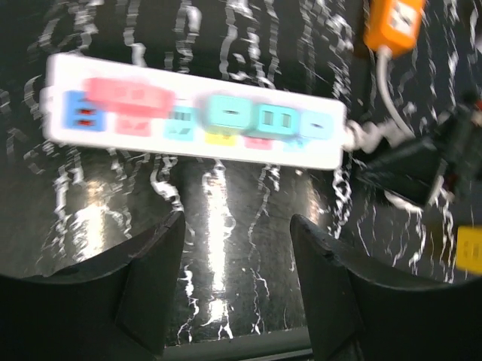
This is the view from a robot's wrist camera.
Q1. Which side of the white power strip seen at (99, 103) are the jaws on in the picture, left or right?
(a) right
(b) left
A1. (a)

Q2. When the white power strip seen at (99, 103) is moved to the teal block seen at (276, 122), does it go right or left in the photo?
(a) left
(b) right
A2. (b)

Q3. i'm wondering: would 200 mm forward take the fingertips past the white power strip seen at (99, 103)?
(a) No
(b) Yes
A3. (b)

